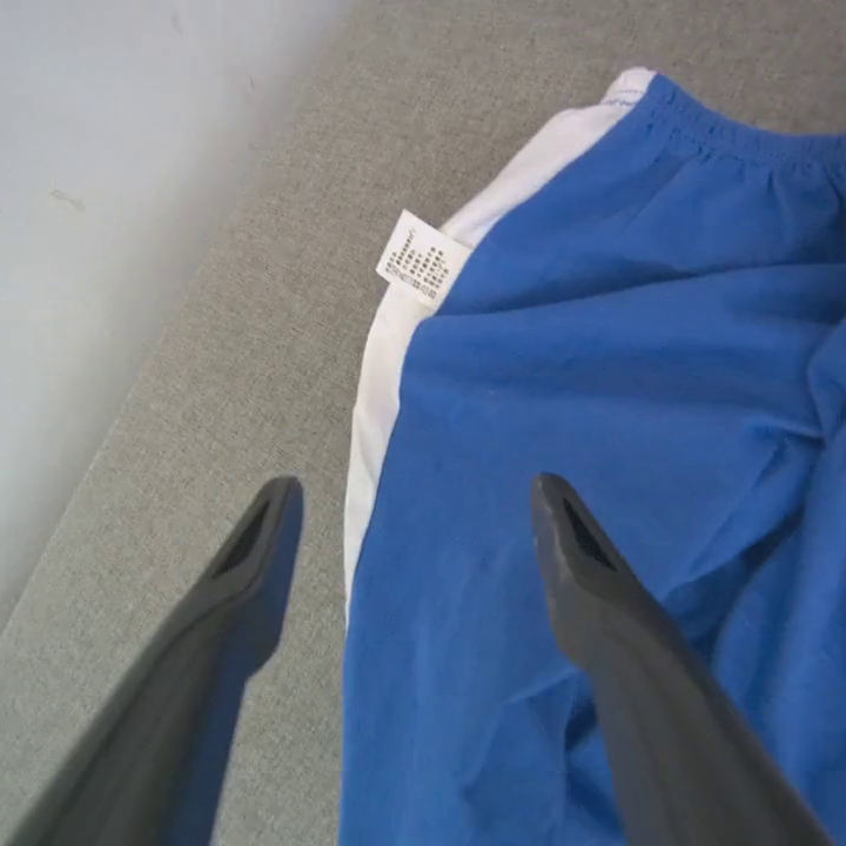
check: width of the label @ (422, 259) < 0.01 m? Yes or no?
no

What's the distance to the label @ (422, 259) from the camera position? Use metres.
0.213 m

